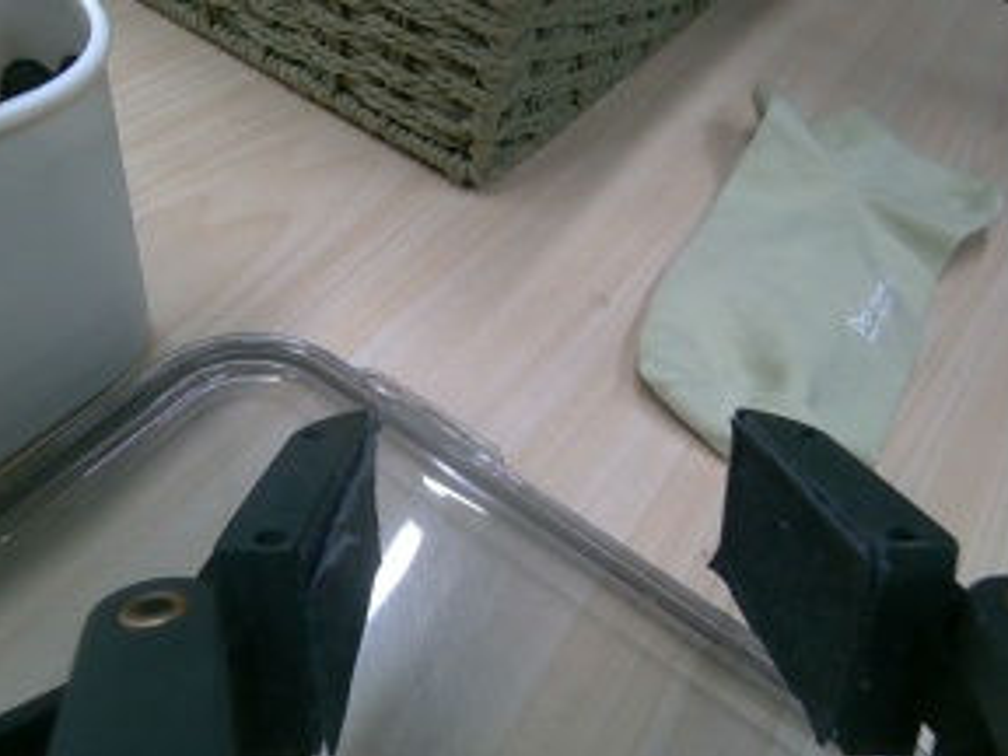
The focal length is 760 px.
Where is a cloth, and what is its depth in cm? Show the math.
Location: (782, 334)
Endpoints: (693, 233), (918, 346)
Span in the image = √((918 − 693)² + (346 − 233)²) = 252 px
Real span ≈ 7.6 cm
Depth = focal length × real span ÷ span in the image = 760 × 7.6 ÷ 252 = 22.9 cm
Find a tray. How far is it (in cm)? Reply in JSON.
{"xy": [575, 712], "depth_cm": 14.9}
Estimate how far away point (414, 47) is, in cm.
21.4
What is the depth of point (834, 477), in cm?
8.5
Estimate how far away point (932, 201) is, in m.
0.272
